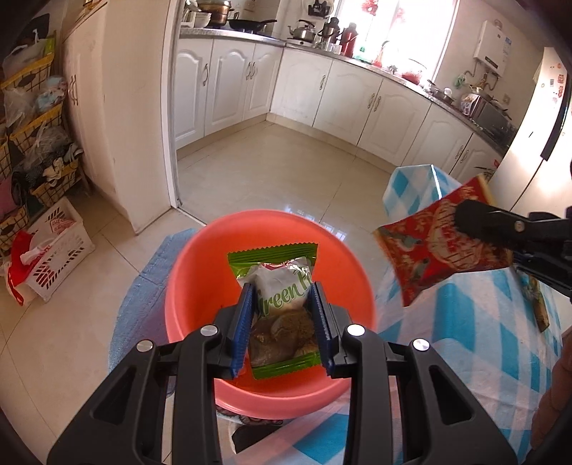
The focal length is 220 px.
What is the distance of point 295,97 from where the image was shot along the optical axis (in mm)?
1583

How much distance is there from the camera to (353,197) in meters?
1.279

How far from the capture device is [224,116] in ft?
4.201

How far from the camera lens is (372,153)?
1.621 metres

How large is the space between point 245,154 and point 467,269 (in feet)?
4.618

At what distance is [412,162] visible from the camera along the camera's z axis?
148.8 cm

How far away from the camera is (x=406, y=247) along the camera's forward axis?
0.114 m

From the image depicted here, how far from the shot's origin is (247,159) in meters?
1.302

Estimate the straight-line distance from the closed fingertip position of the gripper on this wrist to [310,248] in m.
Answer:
0.031

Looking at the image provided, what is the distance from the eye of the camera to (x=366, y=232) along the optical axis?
1.096m

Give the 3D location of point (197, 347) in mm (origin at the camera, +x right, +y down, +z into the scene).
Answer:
(-30, 40, 64)

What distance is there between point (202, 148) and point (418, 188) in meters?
1.274

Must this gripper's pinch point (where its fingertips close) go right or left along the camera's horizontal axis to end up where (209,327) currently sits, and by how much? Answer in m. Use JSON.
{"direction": "left", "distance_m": 0.028}

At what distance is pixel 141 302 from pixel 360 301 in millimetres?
237

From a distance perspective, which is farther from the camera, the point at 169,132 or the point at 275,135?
the point at 275,135

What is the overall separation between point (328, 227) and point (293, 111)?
1.203 m

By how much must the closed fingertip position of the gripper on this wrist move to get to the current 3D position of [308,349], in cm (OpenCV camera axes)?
(1.3, 2.6, -2.6)

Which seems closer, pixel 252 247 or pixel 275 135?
pixel 252 247

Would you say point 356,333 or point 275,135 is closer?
point 356,333

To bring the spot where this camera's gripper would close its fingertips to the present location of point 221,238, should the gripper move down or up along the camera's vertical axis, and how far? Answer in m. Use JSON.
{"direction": "up", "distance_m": 0.030}

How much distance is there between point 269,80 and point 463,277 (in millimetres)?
1859

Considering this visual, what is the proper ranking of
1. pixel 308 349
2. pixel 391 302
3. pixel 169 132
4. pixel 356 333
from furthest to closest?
pixel 169 132
pixel 391 302
pixel 308 349
pixel 356 333

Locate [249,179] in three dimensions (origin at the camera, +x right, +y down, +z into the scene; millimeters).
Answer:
(-185, -301, 1177)

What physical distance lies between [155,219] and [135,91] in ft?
1.820

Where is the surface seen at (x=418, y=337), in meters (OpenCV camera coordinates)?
(0.111, 0.086, 0.141)

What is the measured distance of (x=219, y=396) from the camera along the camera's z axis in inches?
4.77

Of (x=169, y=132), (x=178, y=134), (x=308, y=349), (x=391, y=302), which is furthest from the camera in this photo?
(x=178, y=134)
